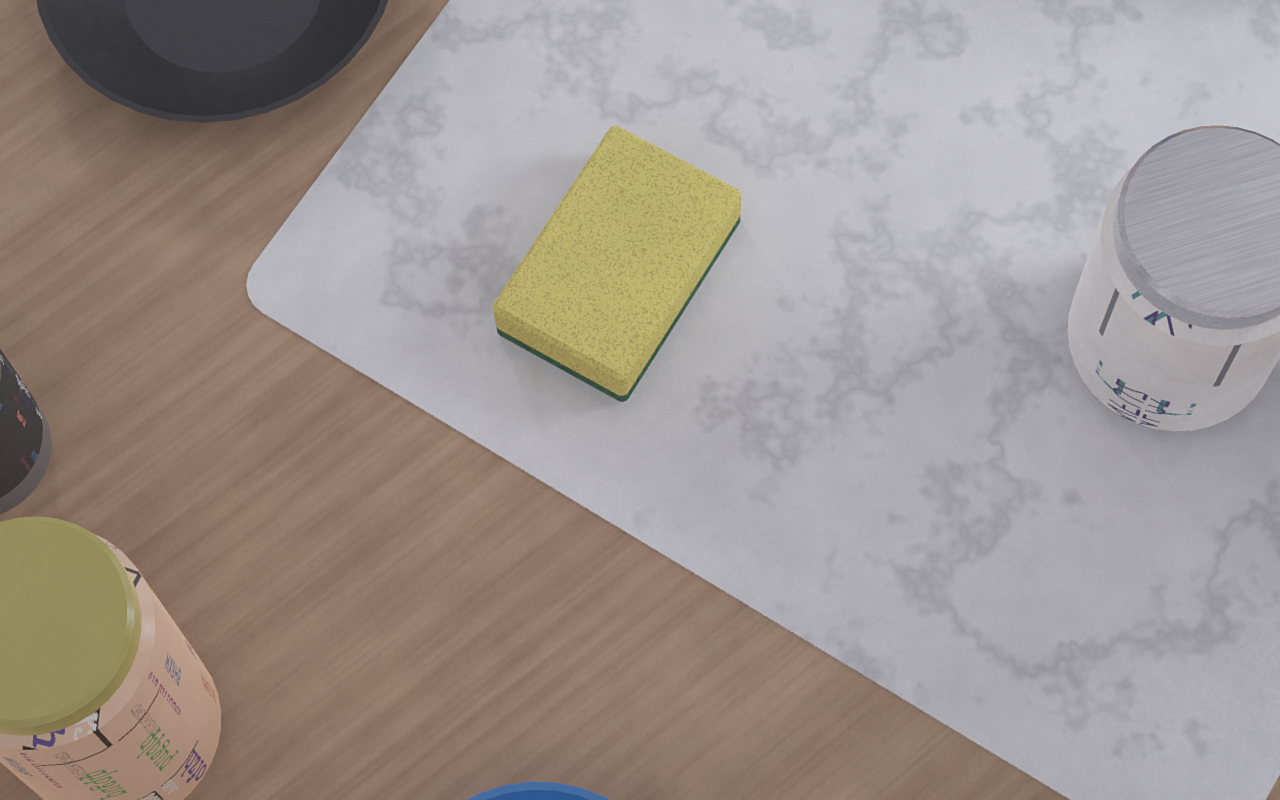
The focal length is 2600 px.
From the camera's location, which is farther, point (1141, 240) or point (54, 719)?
point (1141, 240)

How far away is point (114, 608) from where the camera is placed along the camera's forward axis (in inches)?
32.67

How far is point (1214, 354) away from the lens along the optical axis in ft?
3.024

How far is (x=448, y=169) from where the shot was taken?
104.9cm

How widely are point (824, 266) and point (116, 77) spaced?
295 millimetres

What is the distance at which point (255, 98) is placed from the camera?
1.042 metres

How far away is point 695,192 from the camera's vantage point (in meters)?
1.014

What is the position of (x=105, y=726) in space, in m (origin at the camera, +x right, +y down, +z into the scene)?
(-0.173, 0.105, 0.839)

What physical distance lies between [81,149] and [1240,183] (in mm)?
462

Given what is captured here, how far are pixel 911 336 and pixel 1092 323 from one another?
0.270ft

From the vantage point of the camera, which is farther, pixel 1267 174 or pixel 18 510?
pixel 18 510

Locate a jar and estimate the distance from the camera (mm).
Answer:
(1184, 282), 901 mm

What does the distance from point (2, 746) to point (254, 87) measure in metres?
0.325

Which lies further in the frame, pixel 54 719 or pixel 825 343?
pixel 825 343

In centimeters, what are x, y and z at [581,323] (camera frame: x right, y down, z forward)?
(-2.2, -2.9, 99.5)

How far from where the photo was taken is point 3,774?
96.6cm

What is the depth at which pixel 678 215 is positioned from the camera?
1.010 metres

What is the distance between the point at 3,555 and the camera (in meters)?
0.837
